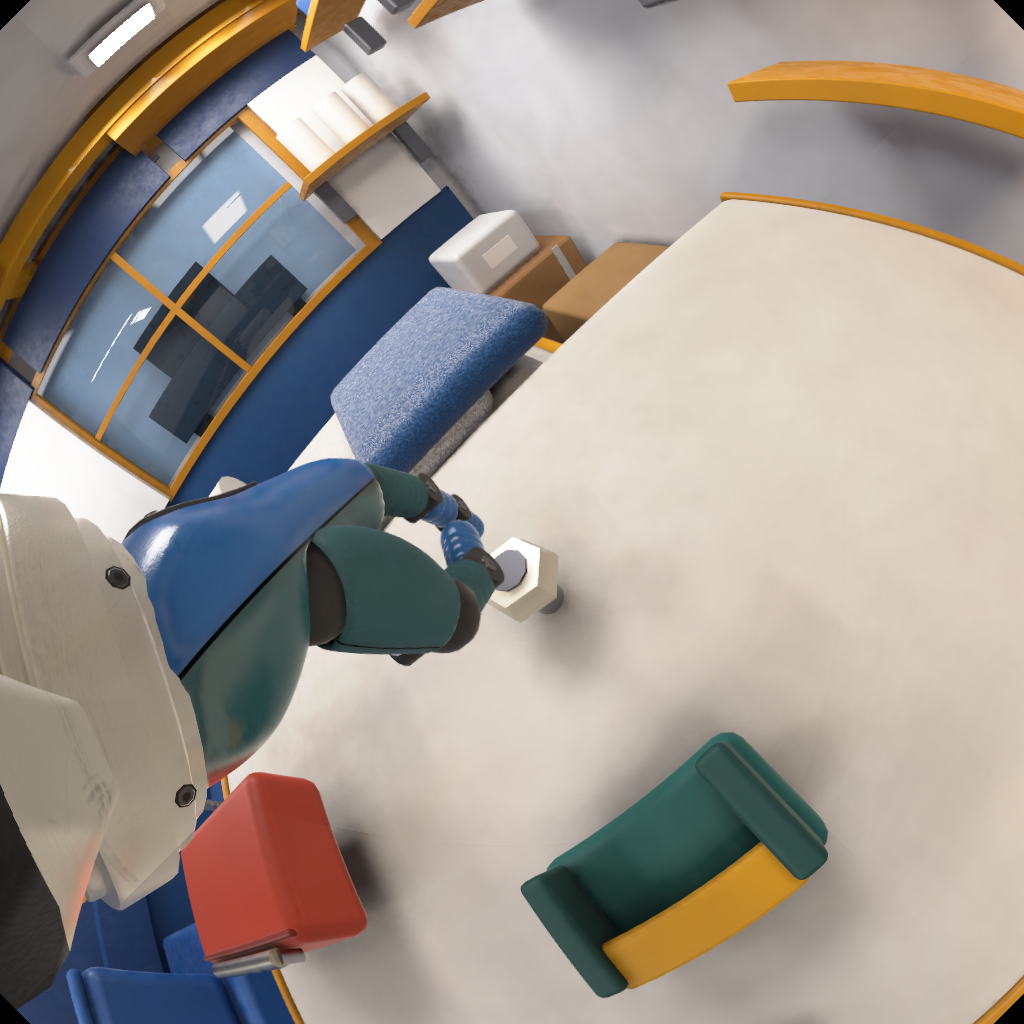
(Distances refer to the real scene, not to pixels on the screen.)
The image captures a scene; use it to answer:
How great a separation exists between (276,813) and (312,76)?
262.8 cm

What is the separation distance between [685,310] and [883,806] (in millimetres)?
428

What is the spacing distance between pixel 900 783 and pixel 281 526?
0.281 m

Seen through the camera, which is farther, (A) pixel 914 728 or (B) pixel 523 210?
(B) pixel 523 210

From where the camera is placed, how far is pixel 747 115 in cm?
59.5

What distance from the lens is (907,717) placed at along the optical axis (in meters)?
0.132

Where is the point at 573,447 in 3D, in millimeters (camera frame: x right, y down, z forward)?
(52, -55, 356)

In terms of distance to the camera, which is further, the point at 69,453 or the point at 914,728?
the point at 69,453

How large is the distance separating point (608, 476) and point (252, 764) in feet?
1.723

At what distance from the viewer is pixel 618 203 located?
4.216 ft

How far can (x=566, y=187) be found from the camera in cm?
140.0

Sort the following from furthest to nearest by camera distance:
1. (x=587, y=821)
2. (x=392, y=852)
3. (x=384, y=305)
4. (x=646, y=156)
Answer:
1. (x=384, y=305)
2. (x=646, y=156)
3. (x=392, y=852)
4. (x=587, y=821)

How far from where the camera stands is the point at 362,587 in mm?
82

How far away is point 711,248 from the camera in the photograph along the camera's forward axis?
1.279 ft

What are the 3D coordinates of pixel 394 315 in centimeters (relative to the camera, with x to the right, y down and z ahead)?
(-65.7, -109.8, 213.3)

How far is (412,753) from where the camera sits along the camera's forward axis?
0.950ft

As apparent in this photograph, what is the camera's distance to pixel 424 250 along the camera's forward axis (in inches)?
78.87

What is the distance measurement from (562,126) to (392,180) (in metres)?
1.036

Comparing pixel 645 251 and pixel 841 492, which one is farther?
pixel 645 251

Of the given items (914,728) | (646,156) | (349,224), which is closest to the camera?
(914,728)

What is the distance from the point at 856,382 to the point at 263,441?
253.2 centimetres

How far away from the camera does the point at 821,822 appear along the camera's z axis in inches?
4.30

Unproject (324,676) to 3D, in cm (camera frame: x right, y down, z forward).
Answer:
(-19.6, 17.2, 39.0)
